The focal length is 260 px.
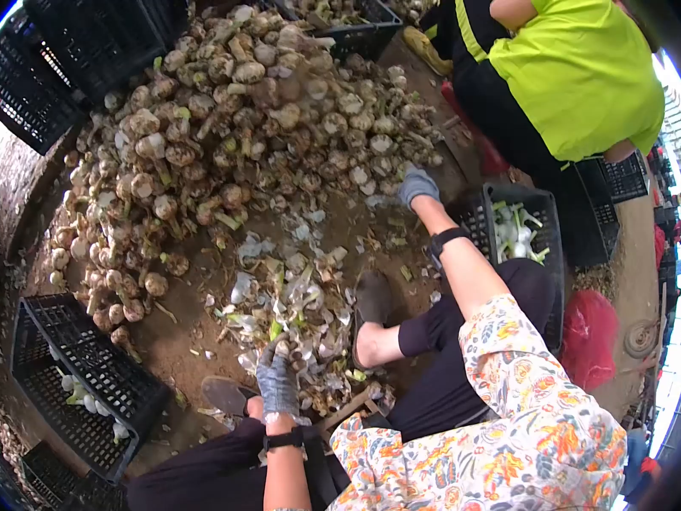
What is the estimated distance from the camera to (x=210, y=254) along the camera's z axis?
0.575 meters

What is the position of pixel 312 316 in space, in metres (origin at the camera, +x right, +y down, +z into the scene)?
(-0.064, 0.142, 0.590)

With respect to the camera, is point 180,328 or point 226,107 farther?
point 180,328

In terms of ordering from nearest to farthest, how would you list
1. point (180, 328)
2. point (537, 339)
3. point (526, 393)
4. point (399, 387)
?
point (526, 393) < point (537, 339) < point (180, 328) < point (399, 387)

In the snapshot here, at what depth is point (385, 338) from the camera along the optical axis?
0.528 meters

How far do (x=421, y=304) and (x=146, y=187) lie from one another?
70.3 centimetres

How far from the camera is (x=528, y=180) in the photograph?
77.3 cm

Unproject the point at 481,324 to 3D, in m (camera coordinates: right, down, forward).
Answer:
(0.175, 0.083, 0.280)

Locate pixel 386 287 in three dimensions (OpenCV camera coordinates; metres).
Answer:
(0.114, 0.079, 0.637)

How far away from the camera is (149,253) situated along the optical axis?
1.529 feet

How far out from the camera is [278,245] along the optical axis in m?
0.605

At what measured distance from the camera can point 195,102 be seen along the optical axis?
0.354 m

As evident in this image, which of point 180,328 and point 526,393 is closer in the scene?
point 526,393

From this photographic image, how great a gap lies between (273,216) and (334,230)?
153 mm

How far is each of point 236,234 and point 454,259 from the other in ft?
1.530

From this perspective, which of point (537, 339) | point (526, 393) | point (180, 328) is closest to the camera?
point (526, 393)

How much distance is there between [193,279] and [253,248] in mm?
166

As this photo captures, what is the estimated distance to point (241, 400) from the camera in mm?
505

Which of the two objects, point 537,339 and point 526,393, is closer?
point 526,393

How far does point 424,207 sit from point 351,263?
0.264m

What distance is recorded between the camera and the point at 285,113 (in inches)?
17.22

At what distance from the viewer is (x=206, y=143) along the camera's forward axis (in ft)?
1.495

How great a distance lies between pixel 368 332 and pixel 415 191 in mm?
316
